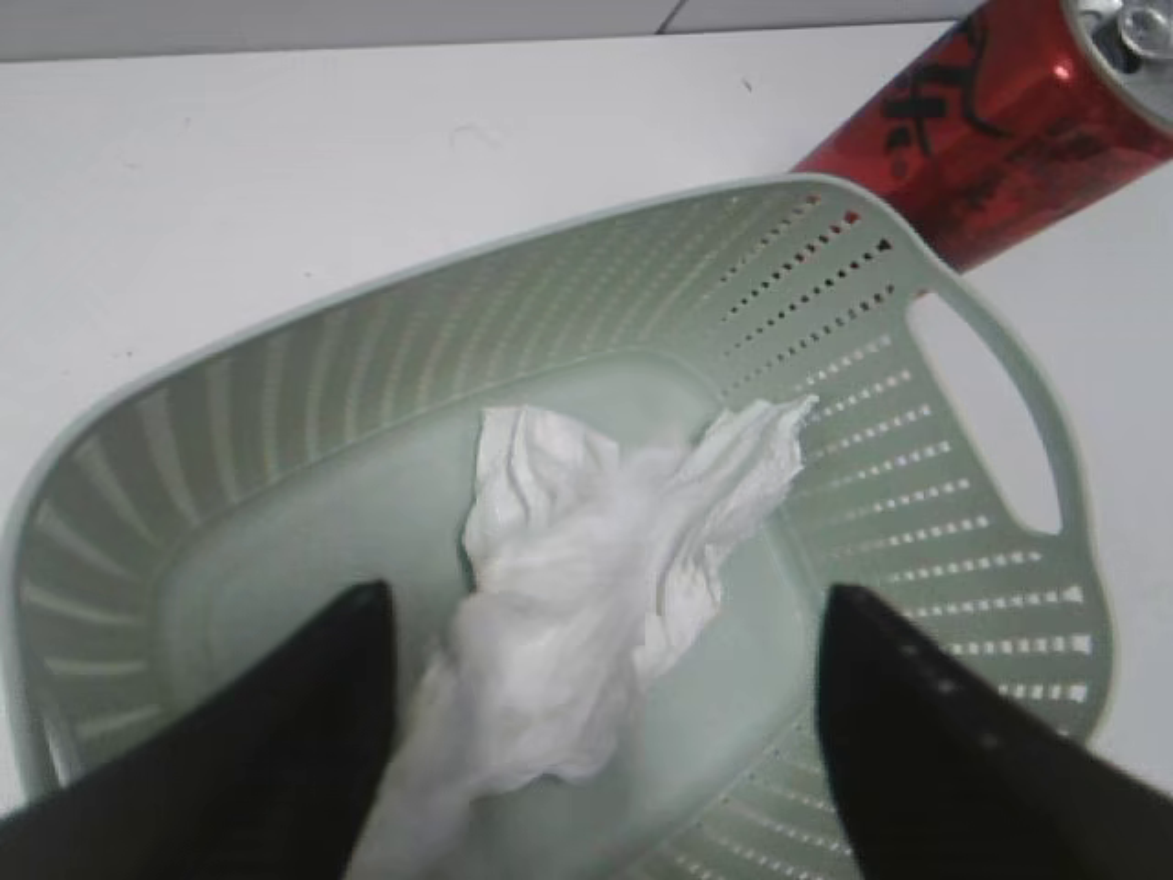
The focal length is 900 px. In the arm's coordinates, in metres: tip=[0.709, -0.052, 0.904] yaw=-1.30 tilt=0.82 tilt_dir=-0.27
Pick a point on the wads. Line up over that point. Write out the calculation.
Wads: pixel (607, 589)
Where the gripper would land: (341, 669)
Error right in the image ~ 0.061 m
Error up in the image ~ 0.021 m
Image right, in the arm's axes = (cos(yaw), sin(yaw)) = (cos(-1.30), sin(-1.30)) = (0.267, -0.964)
Image up, in the arm's axes = (-sin(yaw), cos(yaw)) = (0.964, 0.267)
Move = error right * image right + error up * image up = 0.061 * (0.267, -0.964) + 0.021 * (0.964, 0.267) = (0.037, -0.053) m
Goal = tip + move = (0.709, -0.052) + (0.037, -0.053) = (0.746, -0.105) m
Distance to move = sqrt(0.037**2 + (-0.053)**2) = 0.065 m
Already lined up (within 0.02 m)? 0.065 >= 0.02, so no
